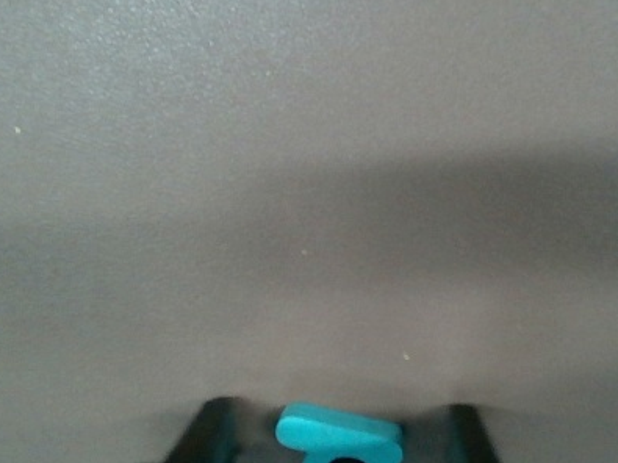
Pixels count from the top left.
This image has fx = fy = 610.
**Question:** Determine the distance from the spot at pixel column 265, row 235 to the spot at pixel column 393, row 207. Give it in millimeters. Format: JSON
**Answer:** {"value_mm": 32}

**Question:** depth from camera for the spot at pixel column 258, row 341
Give it in millimeters. Format: JSON
**Answer:** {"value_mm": 154}

**Question:** How far from the spot at pixel column 617, row 363 is the spot at pixel column 258, row 341 in millimeters? Format: JSON
**Answer:** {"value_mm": 88}

